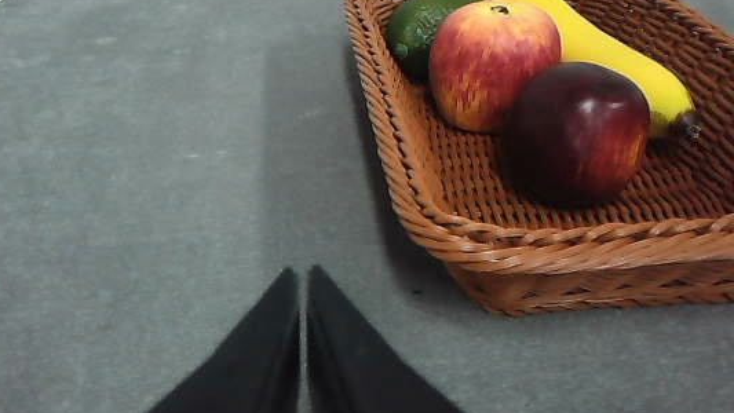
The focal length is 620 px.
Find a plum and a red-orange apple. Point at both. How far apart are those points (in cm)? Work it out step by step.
Plum: pixel (576, 131), depth ≈ 26.8 cm
Red-orange apple: pixel (492, 61), depth ≈ 31.9 cm
Gap in the image plane ≈ 4.1 cm
Depth gap = 31.9 - 26.8 = 5.1 cm
Straight-line distance = sqrt(gap in the image plane^2 + depth gap^2) = sqrt(4.1^2 + 5.1^2) = 6.5 cm
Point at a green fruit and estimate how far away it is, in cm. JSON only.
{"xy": [424, 24], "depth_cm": 38.3}
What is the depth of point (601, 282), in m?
0.236
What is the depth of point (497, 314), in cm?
25.9
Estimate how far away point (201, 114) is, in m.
0.412
